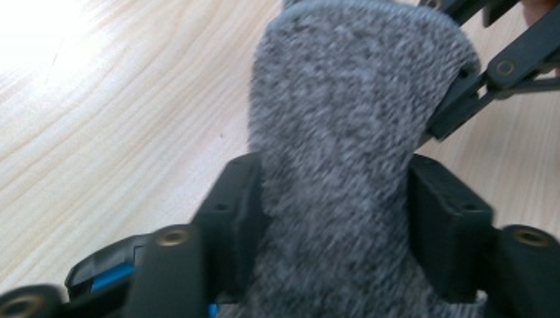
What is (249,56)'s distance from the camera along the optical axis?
0.248 metres

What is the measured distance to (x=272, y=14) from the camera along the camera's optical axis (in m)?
0.268

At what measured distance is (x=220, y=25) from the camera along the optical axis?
10.17 inches

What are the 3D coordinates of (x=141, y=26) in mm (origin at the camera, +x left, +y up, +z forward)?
(101, 97, 249)

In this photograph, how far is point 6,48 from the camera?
0.229 metres

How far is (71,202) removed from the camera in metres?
0.190

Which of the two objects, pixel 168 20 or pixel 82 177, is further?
pixel 168 20

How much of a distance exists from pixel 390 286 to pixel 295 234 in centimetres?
3.6

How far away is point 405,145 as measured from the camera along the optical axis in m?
0.110

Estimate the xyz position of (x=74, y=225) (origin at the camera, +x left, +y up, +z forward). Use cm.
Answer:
(11.0, -3.6, 18.4)

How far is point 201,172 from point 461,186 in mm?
156

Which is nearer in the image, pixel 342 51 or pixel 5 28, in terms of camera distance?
pixel 342 51

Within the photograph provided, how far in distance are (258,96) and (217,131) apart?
3.99 inches

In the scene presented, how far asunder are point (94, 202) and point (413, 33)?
0.596ft

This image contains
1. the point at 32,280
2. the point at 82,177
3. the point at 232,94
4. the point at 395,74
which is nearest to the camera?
the point at 395,74

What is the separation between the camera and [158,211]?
192 millimetres

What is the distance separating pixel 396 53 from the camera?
111 millimetres

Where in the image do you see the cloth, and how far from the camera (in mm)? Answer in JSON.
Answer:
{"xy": [347, 105], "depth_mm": 112}
